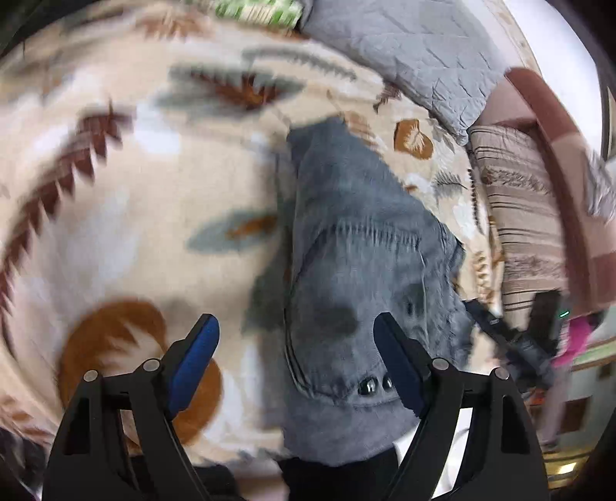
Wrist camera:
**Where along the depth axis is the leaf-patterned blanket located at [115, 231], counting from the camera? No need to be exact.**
Around 5 inches.

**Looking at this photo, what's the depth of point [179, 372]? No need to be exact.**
Point [179, 372] sits about 3 inches away.

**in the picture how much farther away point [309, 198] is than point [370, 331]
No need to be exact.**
Estimated 1 inch.

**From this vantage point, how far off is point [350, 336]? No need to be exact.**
The depth is 5 inches.

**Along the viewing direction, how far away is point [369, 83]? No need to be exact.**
Around 14 inches.

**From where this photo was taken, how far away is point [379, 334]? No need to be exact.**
Close to 4 inches.

